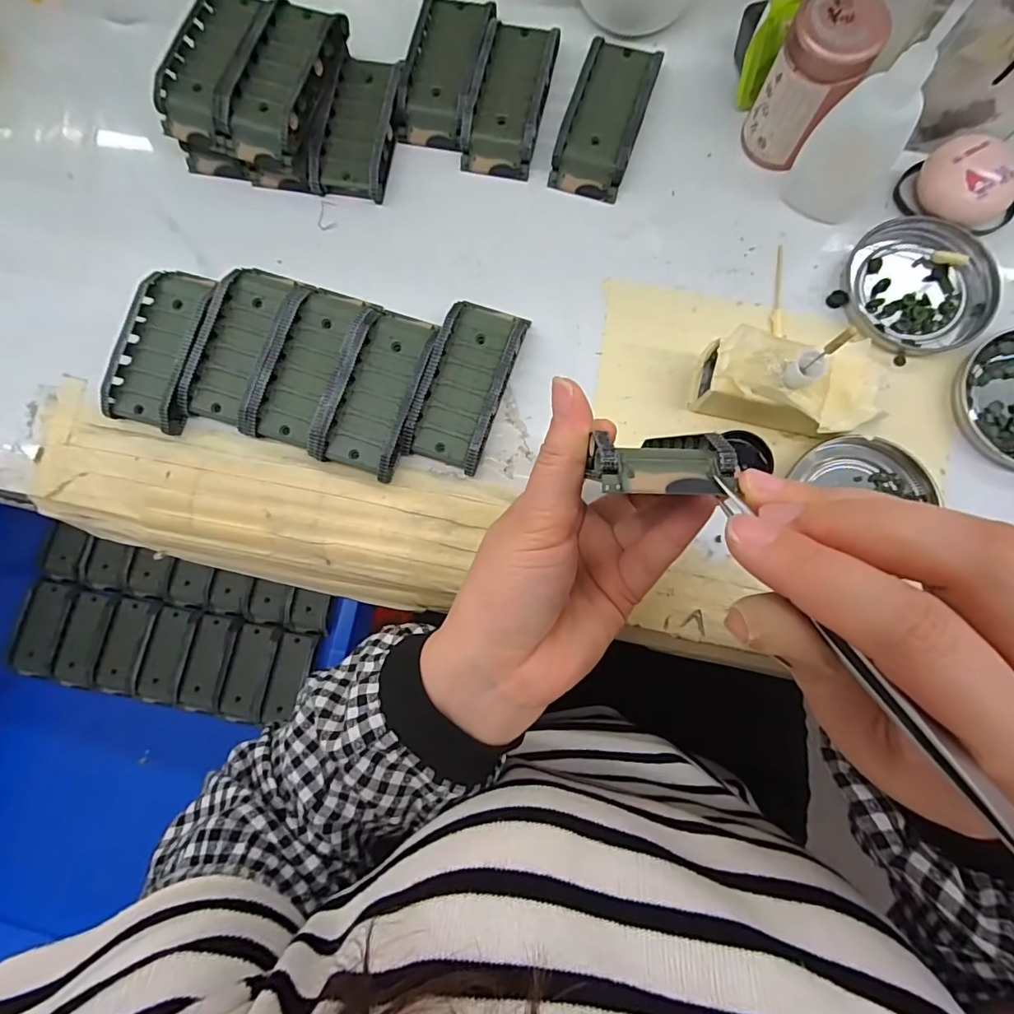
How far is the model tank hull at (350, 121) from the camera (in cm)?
30.3
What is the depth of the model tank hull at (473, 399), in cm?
27.8
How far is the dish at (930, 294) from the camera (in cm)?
27.8
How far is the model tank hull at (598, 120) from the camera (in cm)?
29.7
